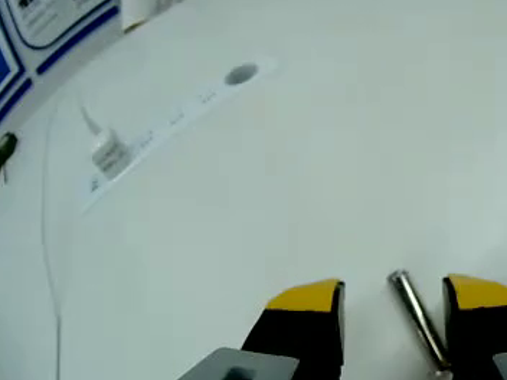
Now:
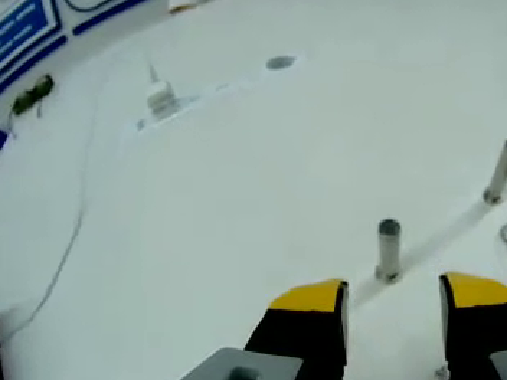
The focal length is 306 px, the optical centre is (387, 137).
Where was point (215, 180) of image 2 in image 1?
[185, 264]
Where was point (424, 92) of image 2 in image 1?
[431, 89]
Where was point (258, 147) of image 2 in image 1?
[229, 207]
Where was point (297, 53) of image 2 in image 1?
[260, 58]
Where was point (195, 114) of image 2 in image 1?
[148, 165]
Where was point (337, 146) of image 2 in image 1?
[334, 190]
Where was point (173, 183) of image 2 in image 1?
[138, 271]
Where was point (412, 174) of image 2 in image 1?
[445, 219]
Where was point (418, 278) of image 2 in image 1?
hidden
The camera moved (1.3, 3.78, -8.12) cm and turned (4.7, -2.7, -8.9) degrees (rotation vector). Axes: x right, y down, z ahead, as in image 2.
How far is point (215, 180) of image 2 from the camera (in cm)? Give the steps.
Match in image 1: (185, 264)
Lens distortion: too large to triangulate
Depth by eye ≈ 23.9 cm
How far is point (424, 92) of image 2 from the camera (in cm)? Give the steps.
Match in image 1: (431, 89)
Lens distortion: small
Corrected for the turn = (431, 89) rotated by (-4.7, 2.7, 8.9) degrees = (450, 123)
Disparity in y = 123 − 92 = 31 px
Pixels from centre = 123 − 137 = -14 px
Depth = (focal length × move down − pixels from centre × move ahead) ÷ disparity = (306 × 3.78 − (-14) × (-8.12)) ÷ 31 = (1156.68 − 113.68) ÷ 31 = 1043 ÷ 31 = 33.6 cm
